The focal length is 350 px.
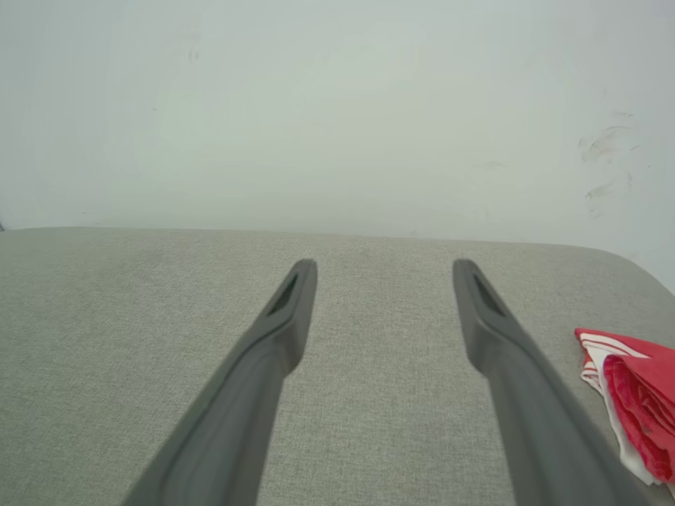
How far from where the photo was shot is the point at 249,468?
64 mm

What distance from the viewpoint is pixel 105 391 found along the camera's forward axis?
0.990ft

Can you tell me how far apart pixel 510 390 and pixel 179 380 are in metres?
0.303

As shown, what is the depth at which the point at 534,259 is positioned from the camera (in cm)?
43.7

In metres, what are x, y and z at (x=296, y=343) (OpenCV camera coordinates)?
(-0.010, 0.022, 0.086)

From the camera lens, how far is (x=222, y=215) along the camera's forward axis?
2.555ft

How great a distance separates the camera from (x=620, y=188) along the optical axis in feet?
1.877

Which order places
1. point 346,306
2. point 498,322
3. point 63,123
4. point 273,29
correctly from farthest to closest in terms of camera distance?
point 63,123 → point 273,29 → point 346,306 → point 498,322

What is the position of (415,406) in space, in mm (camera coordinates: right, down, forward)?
(61, 120, 263)

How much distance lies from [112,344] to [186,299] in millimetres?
78

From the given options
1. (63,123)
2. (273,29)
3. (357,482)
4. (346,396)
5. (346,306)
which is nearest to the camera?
(357,482)

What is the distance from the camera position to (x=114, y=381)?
0.310 meters

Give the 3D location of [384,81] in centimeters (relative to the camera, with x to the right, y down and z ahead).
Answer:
(8.1, -29.6, 57.4)

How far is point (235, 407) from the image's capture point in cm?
6.6

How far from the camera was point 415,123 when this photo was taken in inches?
23.51

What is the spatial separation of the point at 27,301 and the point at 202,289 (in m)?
0.200

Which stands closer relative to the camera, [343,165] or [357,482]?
[357,482]

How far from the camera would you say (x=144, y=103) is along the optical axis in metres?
0.687

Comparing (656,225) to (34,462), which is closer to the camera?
(34,462)

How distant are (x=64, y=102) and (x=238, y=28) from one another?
0.410 meters

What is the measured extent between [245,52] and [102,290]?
17.37 inches

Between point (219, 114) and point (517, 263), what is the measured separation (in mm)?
586

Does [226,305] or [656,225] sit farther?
[656,225]
